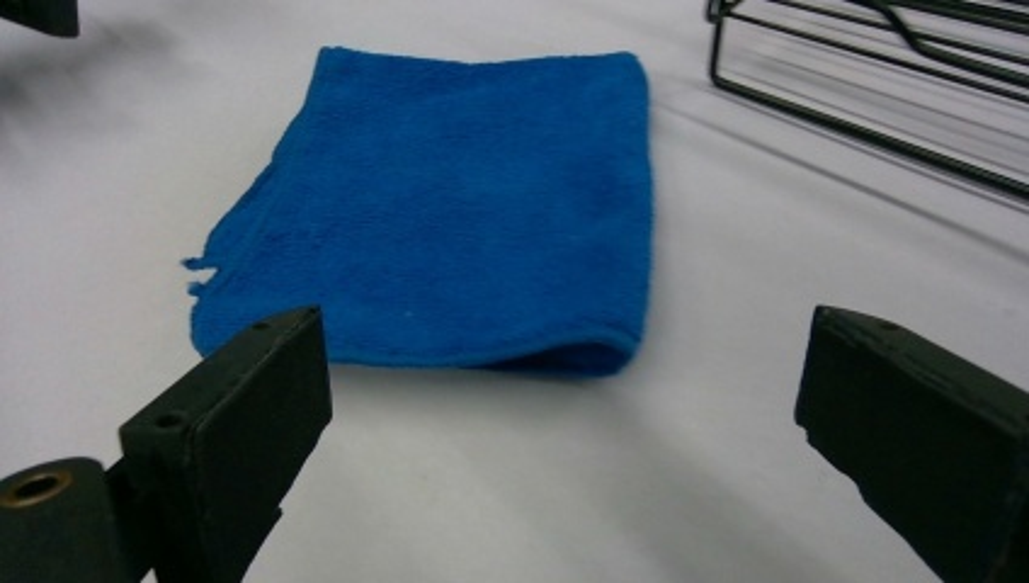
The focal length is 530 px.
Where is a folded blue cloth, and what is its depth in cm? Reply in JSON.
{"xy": [450, 207], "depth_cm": 19.8}
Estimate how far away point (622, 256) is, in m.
0.169
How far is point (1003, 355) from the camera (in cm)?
14.8
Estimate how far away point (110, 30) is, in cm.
37.5
